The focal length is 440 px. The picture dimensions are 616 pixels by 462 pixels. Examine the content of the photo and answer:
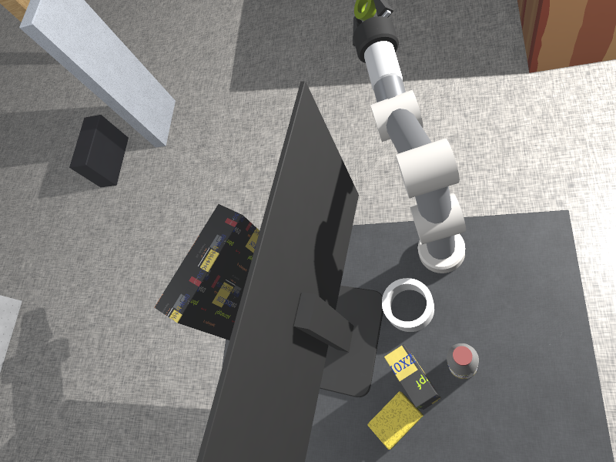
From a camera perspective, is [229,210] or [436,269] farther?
[436,269]

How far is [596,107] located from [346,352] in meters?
1.413

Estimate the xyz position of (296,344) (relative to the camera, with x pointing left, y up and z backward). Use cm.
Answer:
(1.8, -18.2, -70.4)

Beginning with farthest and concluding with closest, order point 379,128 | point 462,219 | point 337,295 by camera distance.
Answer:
point 337,295
point 379,128
point 462,219

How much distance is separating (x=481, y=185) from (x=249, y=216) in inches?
37.77

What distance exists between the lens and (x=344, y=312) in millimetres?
943

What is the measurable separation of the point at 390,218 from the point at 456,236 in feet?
2.678

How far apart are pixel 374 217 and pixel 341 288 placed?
81.7cm

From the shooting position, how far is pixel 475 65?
185.7cm

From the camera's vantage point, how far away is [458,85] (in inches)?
72.72

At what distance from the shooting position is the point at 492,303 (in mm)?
866

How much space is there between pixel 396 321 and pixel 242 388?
16.00 inches

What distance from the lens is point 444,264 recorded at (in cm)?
88.9

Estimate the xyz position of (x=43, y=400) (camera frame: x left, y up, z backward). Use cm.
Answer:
(114.8, -73.3, -190.4)

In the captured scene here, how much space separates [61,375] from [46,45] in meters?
1.360

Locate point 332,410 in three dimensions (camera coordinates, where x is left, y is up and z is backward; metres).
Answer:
(-0.049, -0.361, -0.885)

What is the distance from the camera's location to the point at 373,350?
0.894 meters

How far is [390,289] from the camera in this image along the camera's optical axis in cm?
89.1

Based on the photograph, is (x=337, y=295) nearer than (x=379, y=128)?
No

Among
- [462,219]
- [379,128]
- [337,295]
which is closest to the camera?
[462,219]

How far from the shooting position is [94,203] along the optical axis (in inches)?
88.99

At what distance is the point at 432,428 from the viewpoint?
81.7 cm

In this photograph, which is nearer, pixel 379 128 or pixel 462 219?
pixel 462 219
